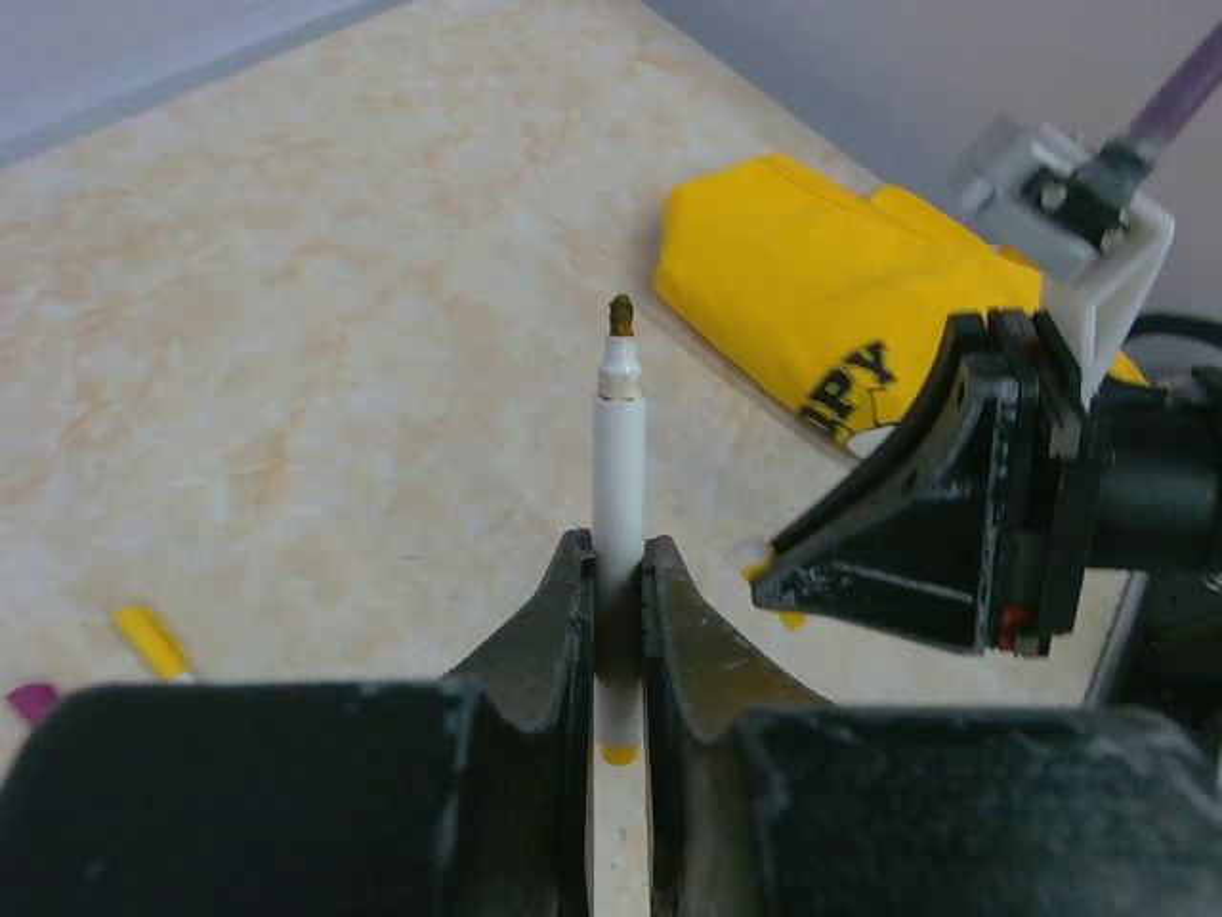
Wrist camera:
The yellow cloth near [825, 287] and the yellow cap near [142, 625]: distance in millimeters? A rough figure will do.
434
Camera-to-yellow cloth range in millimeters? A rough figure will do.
498
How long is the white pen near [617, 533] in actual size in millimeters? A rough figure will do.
82
